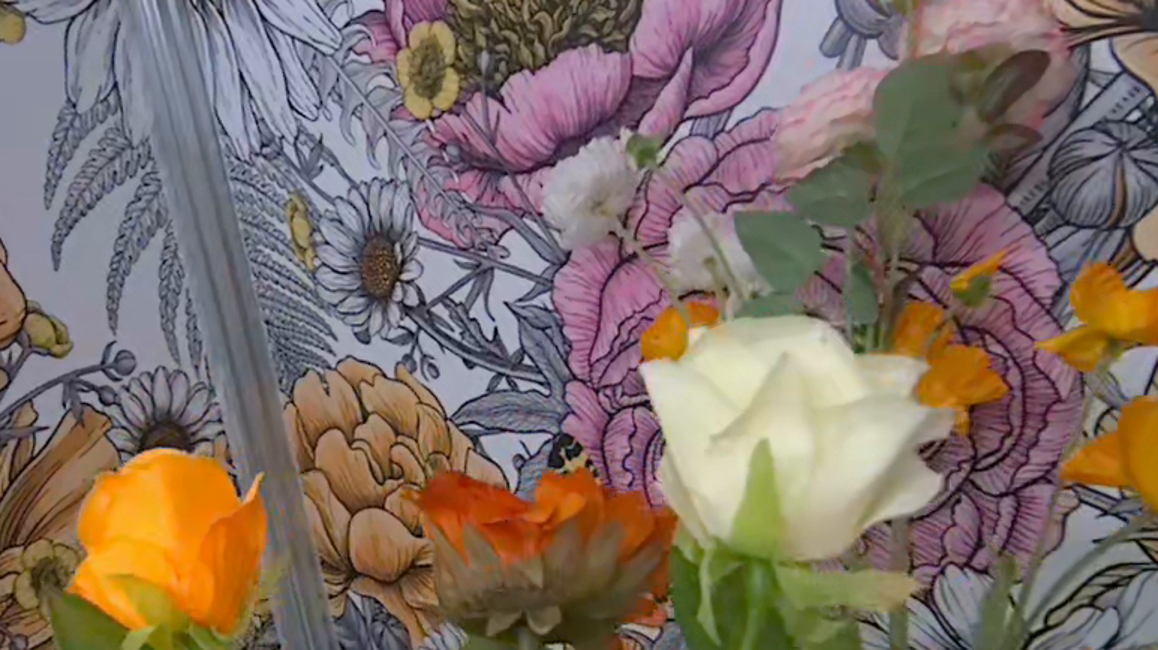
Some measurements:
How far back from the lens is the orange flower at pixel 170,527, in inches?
It's roughly 12 inches from the lens.
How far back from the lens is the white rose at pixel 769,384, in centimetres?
The white rose at pixel 769,384 sits about 25 centimetres away.
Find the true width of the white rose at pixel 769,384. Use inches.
Close to 3 inches.
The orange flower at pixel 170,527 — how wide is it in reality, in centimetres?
Somewhere near 6 centimetres.
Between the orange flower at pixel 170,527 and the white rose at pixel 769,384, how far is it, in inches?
Straight line: 7 inches.
